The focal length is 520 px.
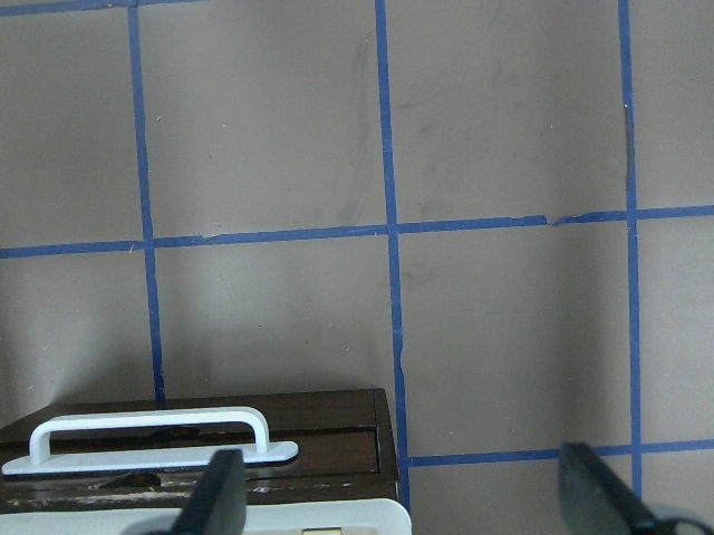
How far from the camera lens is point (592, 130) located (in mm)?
502

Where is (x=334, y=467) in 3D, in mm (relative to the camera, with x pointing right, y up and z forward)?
(-16, -129, 337)

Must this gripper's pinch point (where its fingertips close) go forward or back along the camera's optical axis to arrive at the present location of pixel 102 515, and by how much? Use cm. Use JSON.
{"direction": "forward", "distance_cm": 14.6}

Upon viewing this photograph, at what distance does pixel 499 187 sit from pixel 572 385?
0.211 meters

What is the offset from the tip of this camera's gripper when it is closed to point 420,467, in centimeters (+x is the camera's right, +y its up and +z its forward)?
(5.0, -14.3, 36.5)

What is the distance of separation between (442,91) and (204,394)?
38.0 cm

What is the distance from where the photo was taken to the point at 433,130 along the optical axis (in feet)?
1.647

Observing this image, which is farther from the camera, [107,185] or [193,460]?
[107,185]

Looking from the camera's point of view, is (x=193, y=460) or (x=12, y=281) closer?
(x=193, y=460)

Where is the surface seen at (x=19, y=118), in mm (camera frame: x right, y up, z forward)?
(-331, 148, 504)

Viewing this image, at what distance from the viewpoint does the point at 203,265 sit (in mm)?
513

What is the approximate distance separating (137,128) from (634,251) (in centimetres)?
50.1

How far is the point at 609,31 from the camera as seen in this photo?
495 millimetres

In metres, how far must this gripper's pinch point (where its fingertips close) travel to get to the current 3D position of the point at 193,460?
0.238

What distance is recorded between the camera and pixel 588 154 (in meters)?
0.503

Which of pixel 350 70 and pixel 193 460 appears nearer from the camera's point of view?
pixel 193 460

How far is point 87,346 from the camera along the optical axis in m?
0.520

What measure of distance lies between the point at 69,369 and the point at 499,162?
475 millimetres

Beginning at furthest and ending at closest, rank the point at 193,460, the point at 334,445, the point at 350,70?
the point at 350,70 > the point at 334,445 > the point at 193,460

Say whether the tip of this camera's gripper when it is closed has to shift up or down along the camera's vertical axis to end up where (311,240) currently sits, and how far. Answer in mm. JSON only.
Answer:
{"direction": "up", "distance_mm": 87}

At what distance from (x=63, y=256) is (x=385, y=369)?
33.9 cm

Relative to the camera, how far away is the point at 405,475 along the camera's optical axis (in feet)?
1.728

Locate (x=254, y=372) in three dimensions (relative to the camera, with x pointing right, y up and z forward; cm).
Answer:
(-10.4, -10.4, 52.0)

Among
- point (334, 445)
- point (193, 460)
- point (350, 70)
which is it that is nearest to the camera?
point (193, 460)

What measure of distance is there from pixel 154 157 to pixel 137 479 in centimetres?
30.2

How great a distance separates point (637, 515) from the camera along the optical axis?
10.9cm

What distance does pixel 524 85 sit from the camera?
499mm
